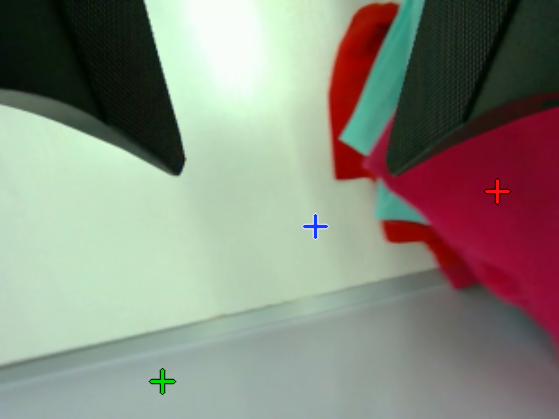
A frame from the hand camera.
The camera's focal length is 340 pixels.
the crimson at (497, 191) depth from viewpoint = 7.5in
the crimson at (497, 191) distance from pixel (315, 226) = 7.6in
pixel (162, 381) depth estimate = 14.0in
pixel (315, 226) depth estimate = 14.3in
